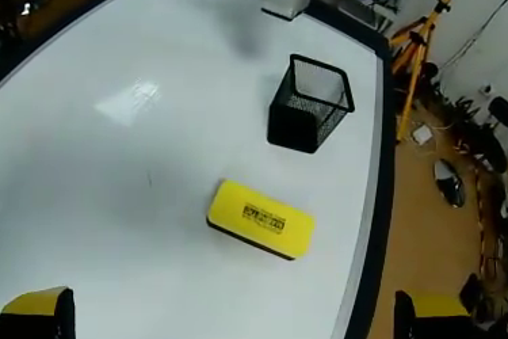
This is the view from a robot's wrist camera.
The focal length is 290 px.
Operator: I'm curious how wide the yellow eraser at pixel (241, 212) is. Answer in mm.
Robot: Maybe 50 millimetres.
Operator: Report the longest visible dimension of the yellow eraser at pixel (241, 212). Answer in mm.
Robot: Around 110 millimetres long.
